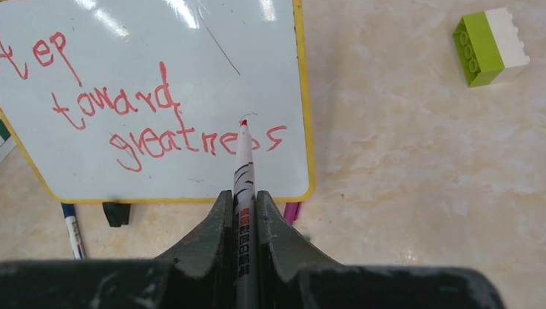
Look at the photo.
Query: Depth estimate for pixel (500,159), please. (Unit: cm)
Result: about 30.7cm
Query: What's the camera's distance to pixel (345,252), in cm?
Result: about 30.7cm
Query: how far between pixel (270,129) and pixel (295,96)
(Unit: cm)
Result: about 3.6cm
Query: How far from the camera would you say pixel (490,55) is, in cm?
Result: about 30.4cm
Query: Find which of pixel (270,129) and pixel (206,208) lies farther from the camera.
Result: pixel (206,208)
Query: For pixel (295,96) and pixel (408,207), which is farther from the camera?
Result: pixel (408,207)
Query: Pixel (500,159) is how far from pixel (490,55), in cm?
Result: about 9.7cm
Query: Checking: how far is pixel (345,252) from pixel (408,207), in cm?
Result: about 7.4cm
